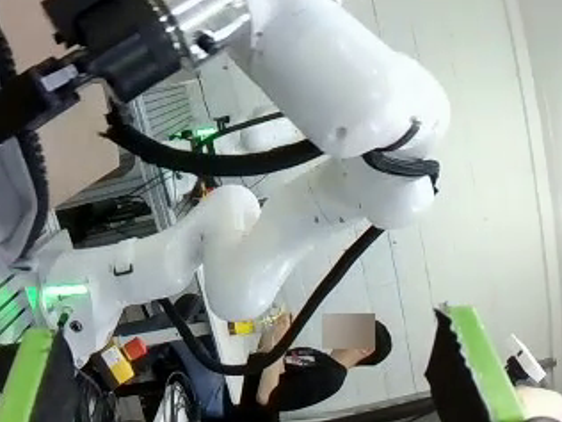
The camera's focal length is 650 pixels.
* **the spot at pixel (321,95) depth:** 0.476 meters
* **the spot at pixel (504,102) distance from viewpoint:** 3.366 meters
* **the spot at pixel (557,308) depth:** 3.674 meters
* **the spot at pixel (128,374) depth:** 1.160 meters
